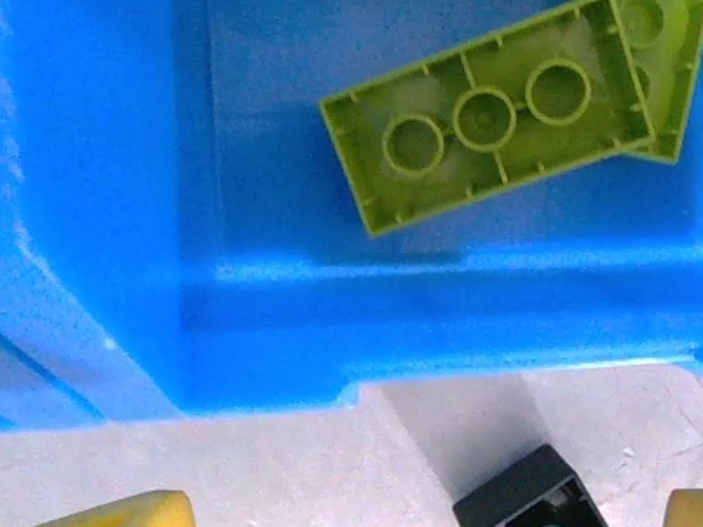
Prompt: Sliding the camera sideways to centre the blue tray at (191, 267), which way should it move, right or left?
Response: Left

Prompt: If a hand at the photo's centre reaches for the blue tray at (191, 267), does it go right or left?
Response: Left

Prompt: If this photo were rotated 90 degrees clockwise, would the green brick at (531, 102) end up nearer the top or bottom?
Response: Bottom

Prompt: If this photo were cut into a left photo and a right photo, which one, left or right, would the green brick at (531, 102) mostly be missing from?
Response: Left

